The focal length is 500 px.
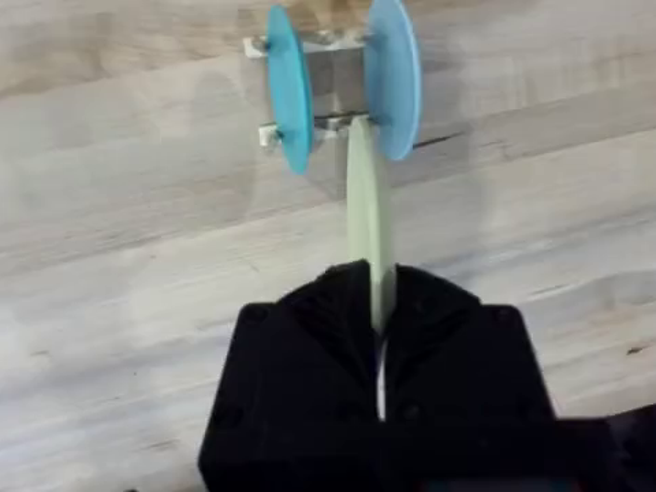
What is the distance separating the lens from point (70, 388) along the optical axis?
0.486 m

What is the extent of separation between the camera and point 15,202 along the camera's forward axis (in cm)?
43.2

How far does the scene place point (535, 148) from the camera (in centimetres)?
44.1

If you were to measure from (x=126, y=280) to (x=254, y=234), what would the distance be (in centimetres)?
11.9

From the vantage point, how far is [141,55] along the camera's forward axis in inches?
15.79

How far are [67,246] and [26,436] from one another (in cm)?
19.6

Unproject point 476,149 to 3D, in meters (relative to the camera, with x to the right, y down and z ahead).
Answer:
(0.133, -0.087, 0.439)

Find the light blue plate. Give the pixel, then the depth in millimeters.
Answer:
[394, 75], 344 millimeters

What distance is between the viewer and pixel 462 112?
42.8cm

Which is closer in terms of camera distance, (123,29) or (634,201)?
(123,29)

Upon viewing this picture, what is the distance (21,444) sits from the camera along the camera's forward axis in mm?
501

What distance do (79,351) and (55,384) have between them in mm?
41

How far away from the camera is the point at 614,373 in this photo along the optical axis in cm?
52.3

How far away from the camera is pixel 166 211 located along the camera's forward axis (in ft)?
1.446

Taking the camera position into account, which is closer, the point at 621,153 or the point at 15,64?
the point at 15,64

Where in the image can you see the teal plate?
[284,89]

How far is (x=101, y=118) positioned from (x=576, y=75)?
0.401 metres

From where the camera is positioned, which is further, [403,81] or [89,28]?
[89,28]

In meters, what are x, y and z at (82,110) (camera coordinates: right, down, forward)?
(-0.192, -0.107, 0.412)
